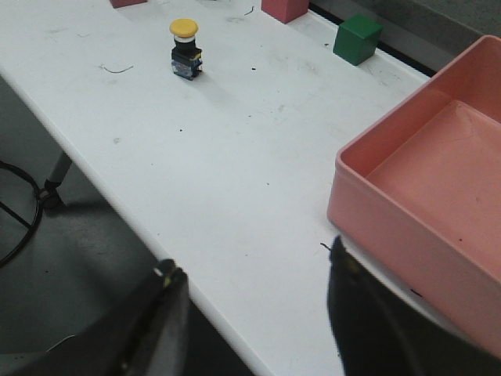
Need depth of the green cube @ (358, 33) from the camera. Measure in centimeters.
~57.0 centimeters

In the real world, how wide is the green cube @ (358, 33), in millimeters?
~64 millimeters

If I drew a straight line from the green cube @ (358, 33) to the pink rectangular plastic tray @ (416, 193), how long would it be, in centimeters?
~26.0 centimeters

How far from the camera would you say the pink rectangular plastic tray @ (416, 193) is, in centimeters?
~45.5 centimeters

